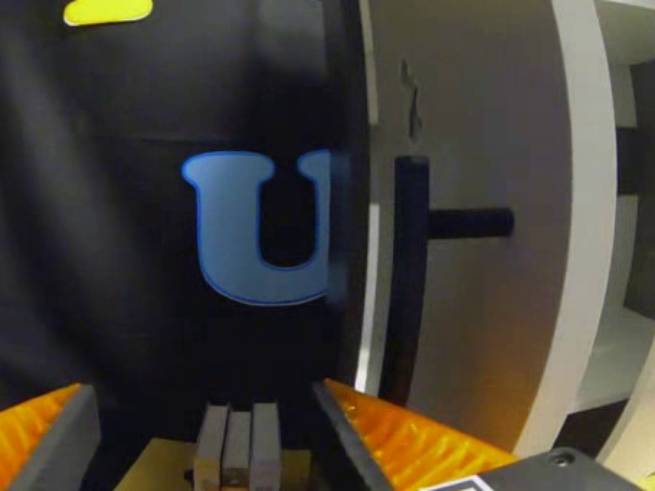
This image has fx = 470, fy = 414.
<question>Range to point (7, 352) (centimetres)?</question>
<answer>69</answer>
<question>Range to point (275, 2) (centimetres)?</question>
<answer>73</answer>
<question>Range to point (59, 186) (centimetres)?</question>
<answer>70</answer>
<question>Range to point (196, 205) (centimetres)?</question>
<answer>76</answer>
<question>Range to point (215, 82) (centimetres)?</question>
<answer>74</answer>
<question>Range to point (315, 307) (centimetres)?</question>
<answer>81</answer>
